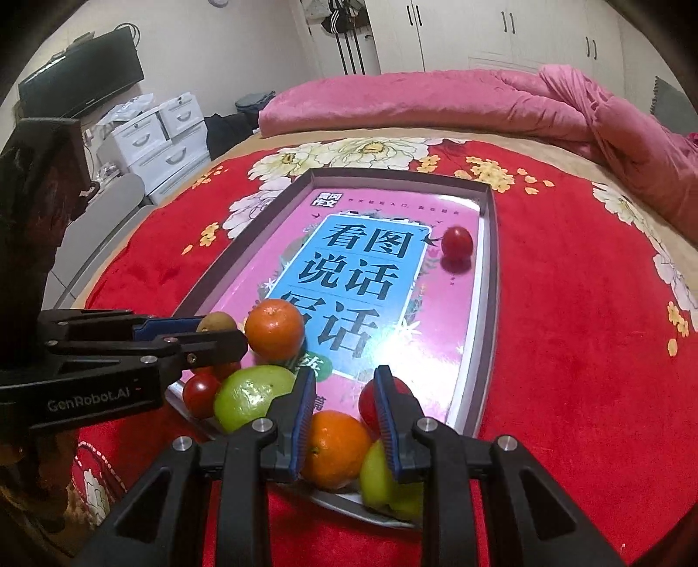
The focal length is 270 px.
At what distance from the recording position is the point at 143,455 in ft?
0.479

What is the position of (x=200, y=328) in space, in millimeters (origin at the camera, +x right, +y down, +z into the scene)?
(-87, 14, 143)

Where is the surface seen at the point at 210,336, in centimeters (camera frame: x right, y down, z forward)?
(-7.2, 1.6, 12.7)

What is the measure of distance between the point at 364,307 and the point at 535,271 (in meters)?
0.155

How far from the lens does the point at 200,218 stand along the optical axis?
0.354m

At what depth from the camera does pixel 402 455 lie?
2.73 inches

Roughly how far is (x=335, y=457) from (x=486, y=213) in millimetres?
259

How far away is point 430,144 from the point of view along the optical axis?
0.349 meters

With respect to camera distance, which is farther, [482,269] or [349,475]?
[482,269]

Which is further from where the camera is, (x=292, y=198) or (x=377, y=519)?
(x=292, y=198)

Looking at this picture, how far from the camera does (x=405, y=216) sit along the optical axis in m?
0.268

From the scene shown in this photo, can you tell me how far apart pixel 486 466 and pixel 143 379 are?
114mm

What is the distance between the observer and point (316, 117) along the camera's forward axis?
0.577 m

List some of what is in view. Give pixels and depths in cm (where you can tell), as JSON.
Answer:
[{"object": "red tomato", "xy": [456, 242], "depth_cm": 19.9}, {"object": "wardrobe", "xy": [480, 31]}, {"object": "TV", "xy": [83, 83]}, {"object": "green apple", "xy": [249, 396], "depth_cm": 13.1}]

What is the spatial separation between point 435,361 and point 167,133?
5.212 ft

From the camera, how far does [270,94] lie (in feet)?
5.366

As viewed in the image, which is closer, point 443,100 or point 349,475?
point 349,475

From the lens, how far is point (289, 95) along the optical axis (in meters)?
0.625
